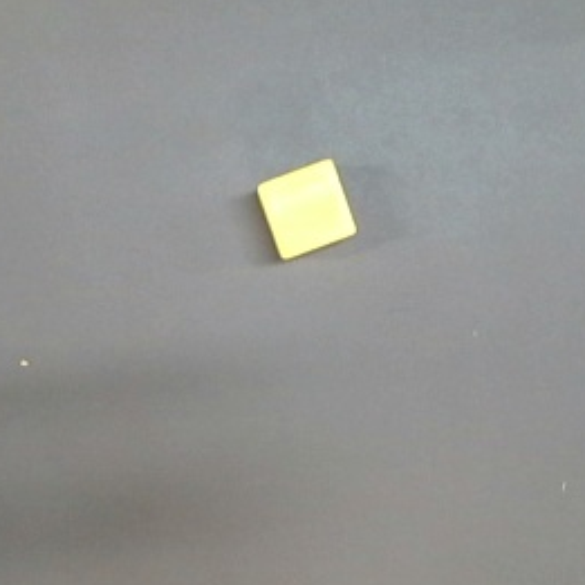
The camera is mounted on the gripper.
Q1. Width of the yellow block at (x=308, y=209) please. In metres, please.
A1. 0.055 m

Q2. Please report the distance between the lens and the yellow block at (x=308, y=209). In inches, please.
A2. 21.6 in

